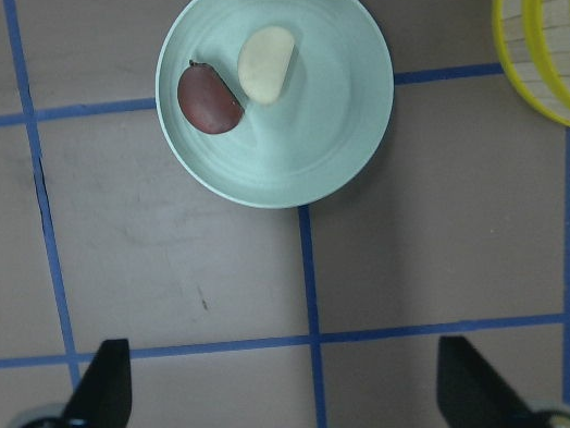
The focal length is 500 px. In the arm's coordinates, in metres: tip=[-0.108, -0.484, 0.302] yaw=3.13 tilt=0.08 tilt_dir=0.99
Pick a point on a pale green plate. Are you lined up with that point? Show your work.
Pale green plate: at (295, 149)
Where the gripper would land: (269, 175)
Error right in the image ≈ 0.024 m
Error up in the image ≈ 0.023 m
Image right, in the arm's axes = (cos(yaw), sin(yaw)) = (cos(3.13), sin(3.13)) = (-1.000, 0.012)
Image up, in the arm's axes = (-sin(yaw), cos(yaw)) = (-0.012, -1.000)
Move = error right × image right + error up × image up = 0.024 × (-1.000, 0.012) + 0.023 × (-0.012, -1.000) = (-0.024, -0.023) m
Goal = tip + move = (-0.108, -0.484) + (-0.024, -0.023) = (-0.132, -0.507) m
Length of the move = √((-0.024)² + (-0.023)²) = 0.033 m
Lined up (within 0.02 m)? 0.033 ≥ 0.02, so no
